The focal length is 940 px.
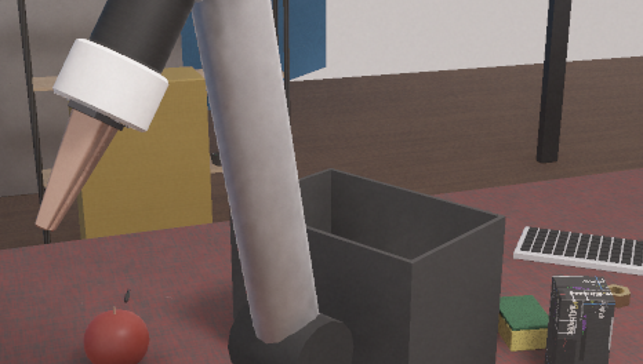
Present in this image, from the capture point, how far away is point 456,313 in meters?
1.150

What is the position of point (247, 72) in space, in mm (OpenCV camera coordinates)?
(-68, -101, 873)

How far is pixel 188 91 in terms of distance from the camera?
96.03 inches

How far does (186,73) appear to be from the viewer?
2.491 metres

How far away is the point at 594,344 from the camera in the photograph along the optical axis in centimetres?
116.4

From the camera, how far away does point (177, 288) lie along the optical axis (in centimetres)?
150.6

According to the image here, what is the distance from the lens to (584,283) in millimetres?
1192

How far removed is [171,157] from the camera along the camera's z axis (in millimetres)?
2478

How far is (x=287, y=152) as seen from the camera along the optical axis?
3.051 ft

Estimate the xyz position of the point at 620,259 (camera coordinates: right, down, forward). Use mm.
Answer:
(508, 133, 1571)

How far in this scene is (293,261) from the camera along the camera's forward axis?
3.186 ft

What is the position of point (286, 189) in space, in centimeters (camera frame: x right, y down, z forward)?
(-3.5, 0.8, 93.8)
